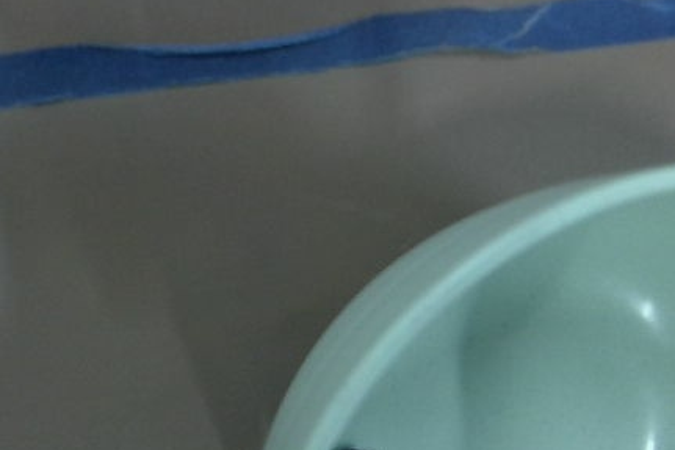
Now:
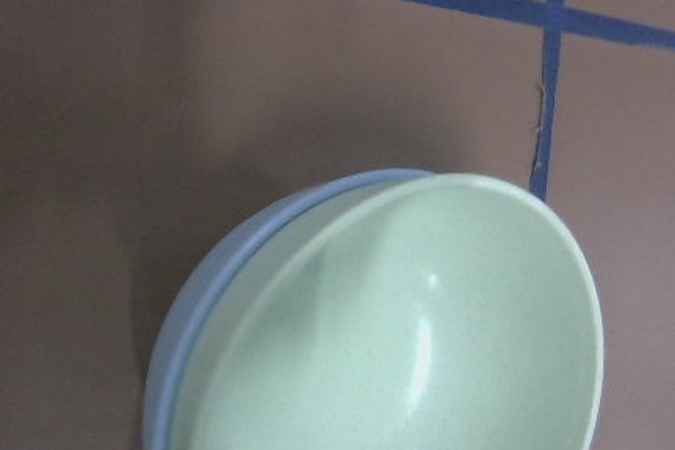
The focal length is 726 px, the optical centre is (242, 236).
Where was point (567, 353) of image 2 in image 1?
out of view
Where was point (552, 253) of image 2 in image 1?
out of view
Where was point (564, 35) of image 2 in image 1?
out of view
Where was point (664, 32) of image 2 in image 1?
out of view
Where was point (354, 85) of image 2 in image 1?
out of view
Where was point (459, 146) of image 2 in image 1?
out of view
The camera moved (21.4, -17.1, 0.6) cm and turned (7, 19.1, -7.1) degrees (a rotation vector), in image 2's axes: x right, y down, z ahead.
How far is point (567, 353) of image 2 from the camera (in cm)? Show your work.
In image 1: out of view, so can't triangulate
Depth by eye ≈ 22.4 cm
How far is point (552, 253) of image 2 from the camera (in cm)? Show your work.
In image 1: out of view, so can't triangulate
Depth by eye ≈ 21.3 cm
